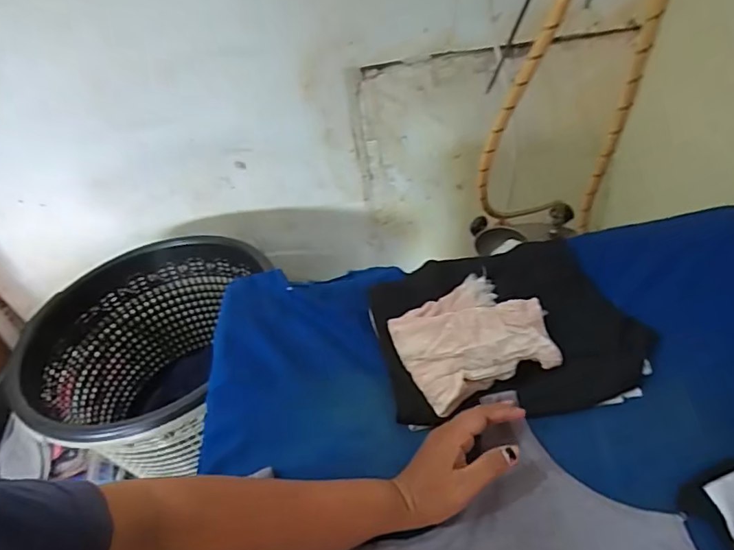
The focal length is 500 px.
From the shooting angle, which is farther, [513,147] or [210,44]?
[513,147]

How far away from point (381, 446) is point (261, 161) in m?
0.831

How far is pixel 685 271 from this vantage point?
25.38 inches

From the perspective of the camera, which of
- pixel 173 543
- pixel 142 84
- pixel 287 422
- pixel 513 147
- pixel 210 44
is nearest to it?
pixel 173 543

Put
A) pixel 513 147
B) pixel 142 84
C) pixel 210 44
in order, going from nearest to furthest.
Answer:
pixel 210 44 → pixel 142 84 → pixel 513 147

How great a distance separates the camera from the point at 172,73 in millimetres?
1043

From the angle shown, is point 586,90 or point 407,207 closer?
point 586,90

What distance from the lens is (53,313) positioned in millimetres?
1095

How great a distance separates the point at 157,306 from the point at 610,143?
103.6 cm

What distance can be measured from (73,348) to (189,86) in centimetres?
61.8

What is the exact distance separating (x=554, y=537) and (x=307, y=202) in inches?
38.57

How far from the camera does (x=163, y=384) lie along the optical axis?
1223 millimetres

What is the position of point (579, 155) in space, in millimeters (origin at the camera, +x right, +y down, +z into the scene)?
(525, -296, 1208)

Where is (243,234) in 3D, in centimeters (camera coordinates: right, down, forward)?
(-31.9, -10.6, 132.2)

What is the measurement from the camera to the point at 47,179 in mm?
1224

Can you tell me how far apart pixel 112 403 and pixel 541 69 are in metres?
1.233

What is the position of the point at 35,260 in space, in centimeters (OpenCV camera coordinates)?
(-83.4, -3.7, 130.6)

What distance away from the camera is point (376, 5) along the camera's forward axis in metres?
0.869

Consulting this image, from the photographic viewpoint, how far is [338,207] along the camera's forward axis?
128.1 cm

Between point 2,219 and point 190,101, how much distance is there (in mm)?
569

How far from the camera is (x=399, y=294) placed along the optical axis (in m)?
0.616

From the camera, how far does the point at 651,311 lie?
2.044ft

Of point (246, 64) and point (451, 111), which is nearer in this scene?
point (246, 64)
